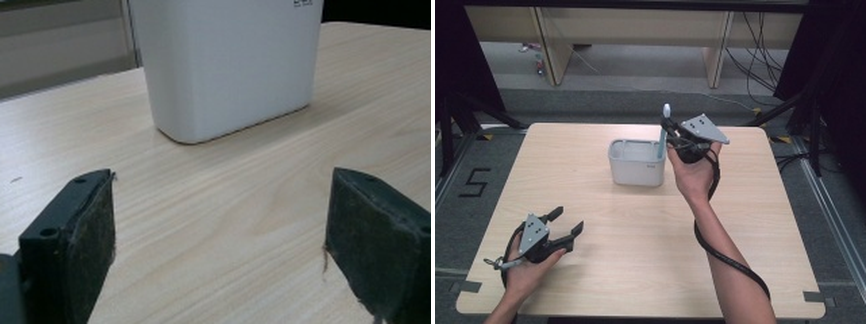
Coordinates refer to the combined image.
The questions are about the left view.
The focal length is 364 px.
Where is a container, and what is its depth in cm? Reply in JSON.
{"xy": [227, 48], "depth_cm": 25.4}
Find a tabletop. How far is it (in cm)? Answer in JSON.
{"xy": [216, 243], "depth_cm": 19.0}
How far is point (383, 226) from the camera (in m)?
0.077
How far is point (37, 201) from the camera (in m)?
0.236
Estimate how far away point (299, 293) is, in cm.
15.9
